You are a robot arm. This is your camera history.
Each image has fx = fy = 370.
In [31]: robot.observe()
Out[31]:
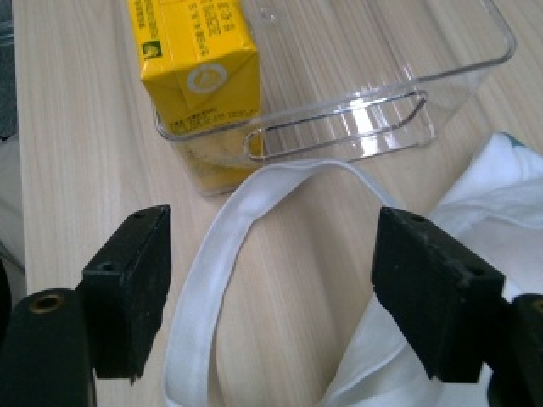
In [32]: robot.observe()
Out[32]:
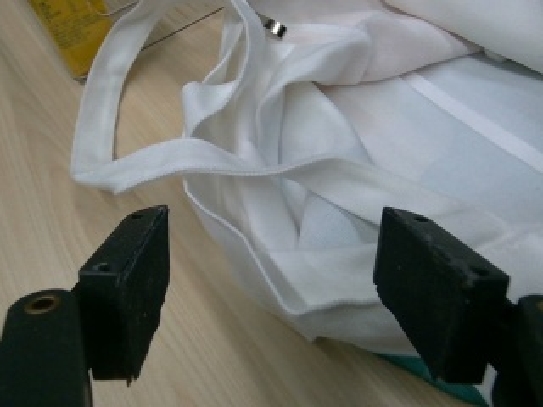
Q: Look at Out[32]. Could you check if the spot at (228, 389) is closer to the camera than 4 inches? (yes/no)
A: no
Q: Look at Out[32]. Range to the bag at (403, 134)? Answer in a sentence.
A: The depth of the bag at (403, 134) is 8.7 inches.
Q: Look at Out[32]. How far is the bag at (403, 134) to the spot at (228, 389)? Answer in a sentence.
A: The distance of the bag at (403, 134) from the spot at (228, 389) is about 6.5 inches.
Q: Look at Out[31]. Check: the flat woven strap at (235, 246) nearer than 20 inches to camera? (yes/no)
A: yes
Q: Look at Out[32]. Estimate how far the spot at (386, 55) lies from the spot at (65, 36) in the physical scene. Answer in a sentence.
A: From the spot at (65, 36) to the spot at (386, 55) it is 8.0 inches.
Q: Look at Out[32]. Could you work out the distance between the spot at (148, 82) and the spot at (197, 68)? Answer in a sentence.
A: The 3D distance between the spot at (148, 82) and the spot at (197, 68) comes to 1.4 inches.
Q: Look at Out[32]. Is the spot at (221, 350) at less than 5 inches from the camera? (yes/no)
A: no
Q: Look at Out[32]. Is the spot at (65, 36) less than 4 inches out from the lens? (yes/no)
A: no
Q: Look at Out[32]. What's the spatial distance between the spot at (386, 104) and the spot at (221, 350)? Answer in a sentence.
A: The distance of the spot at (386, 104) from the spot at (221, 350) is about 6.7 inches.
